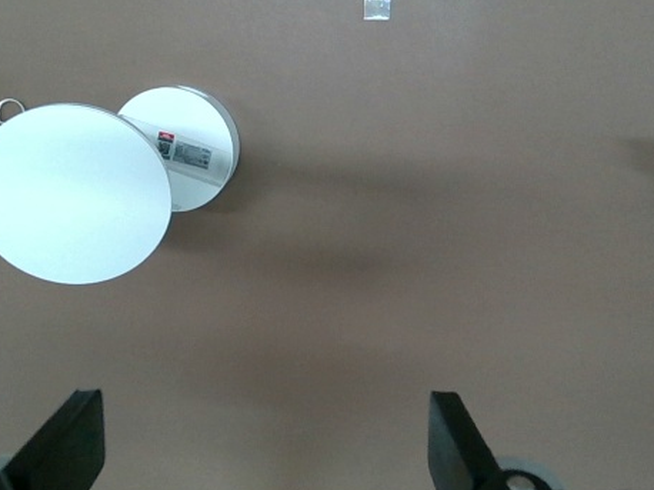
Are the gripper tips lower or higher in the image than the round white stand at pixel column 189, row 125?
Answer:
lower
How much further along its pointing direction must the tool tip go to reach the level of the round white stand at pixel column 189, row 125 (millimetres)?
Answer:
355
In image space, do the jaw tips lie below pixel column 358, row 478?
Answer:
no
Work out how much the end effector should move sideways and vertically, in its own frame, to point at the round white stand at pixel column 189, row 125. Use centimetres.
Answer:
9.5 to the left, 9.6 up
